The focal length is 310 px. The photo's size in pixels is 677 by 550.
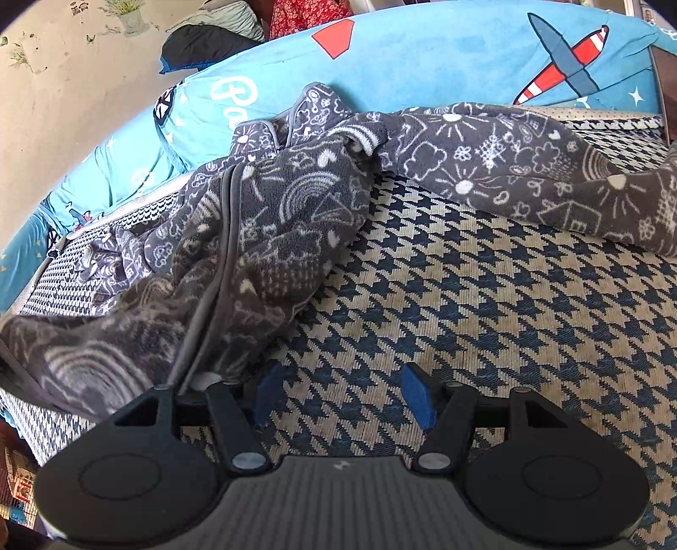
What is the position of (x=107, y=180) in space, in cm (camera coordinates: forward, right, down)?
(56.0, -55.2, -26.8)

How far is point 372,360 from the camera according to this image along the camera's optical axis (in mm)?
186

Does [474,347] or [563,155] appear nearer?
[474,347]

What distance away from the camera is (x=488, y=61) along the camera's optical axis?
27.9 cm

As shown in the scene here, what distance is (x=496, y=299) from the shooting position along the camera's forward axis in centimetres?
17.8

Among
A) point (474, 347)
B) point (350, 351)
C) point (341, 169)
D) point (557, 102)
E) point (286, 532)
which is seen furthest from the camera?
point (557, 102)

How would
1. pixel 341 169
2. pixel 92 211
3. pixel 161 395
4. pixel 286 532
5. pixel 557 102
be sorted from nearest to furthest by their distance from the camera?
pixel 286 532, pixel 161 395, pixel 341 169, pixel 557 102, pixel 92 211

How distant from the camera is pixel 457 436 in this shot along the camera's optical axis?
6.4cm

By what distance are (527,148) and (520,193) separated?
65mm

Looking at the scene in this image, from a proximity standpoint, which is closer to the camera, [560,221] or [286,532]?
[286,532]

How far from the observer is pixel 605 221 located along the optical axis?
0.510 ft

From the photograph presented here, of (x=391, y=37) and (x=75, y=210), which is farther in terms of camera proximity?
(x=75, y=210)

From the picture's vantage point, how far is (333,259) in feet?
0.745

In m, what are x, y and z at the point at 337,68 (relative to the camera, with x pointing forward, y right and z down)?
(0.339, -0.004, -0.298)

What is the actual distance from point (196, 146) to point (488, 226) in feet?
1.558

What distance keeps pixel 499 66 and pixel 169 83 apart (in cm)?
178.4

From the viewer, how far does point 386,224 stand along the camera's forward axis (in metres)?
0.255

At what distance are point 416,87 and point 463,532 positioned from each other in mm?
427

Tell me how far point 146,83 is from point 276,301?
180.4cm

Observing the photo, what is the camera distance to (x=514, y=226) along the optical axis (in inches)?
8.05

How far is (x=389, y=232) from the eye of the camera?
0.248 m

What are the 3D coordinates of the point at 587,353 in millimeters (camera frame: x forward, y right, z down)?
(134, 138, 33)

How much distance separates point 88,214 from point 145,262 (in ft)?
2.078
